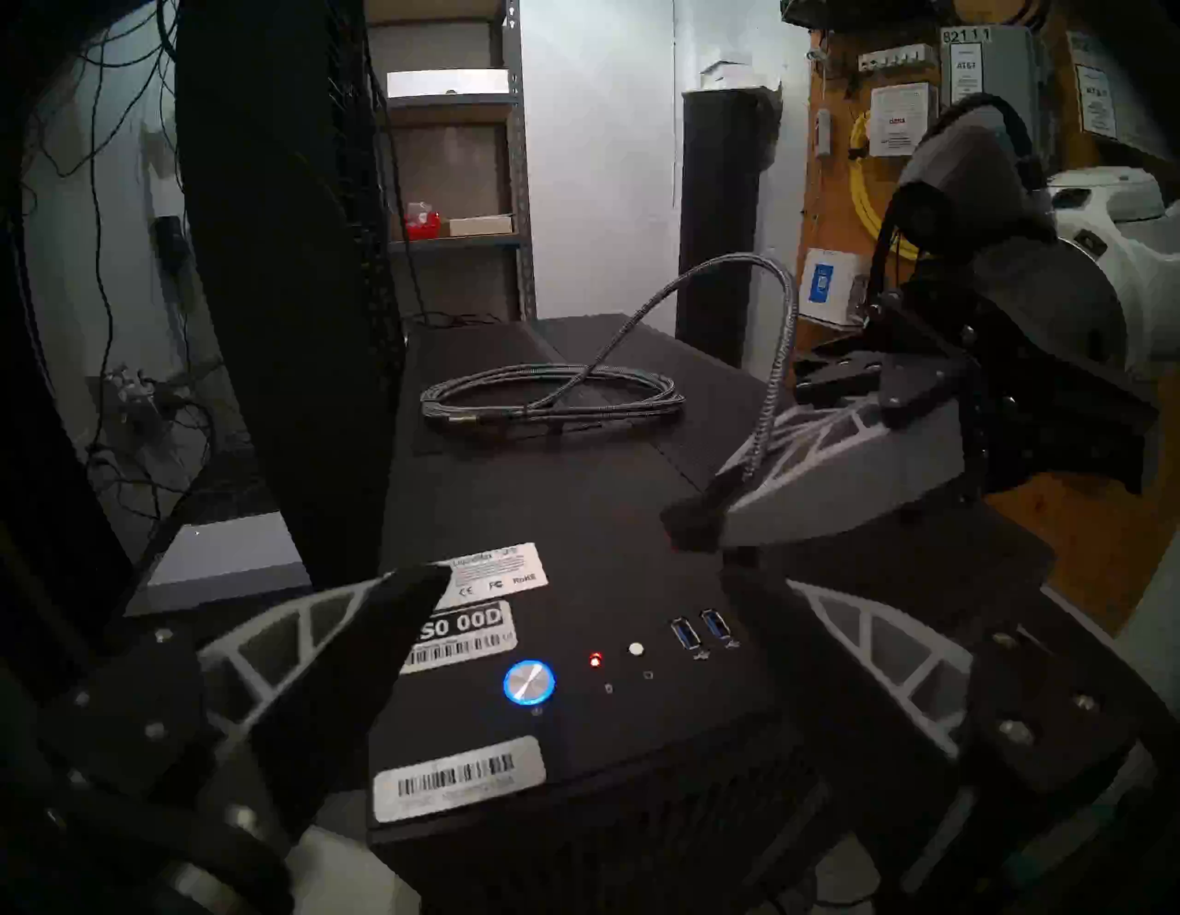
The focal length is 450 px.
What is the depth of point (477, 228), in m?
1.284
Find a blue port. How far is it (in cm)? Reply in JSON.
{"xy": [715, 620], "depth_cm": 17.3}
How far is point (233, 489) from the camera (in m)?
0.910
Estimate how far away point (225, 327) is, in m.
0.356
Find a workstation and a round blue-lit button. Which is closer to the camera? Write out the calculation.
Workstation: at (514, 602), depth ~ 18.4 cm
Round blue-lit button: at (530, 681), depth ~ 15.1 cm
Comparison: 15.1 < 18.4
Answer: round blue-lit button
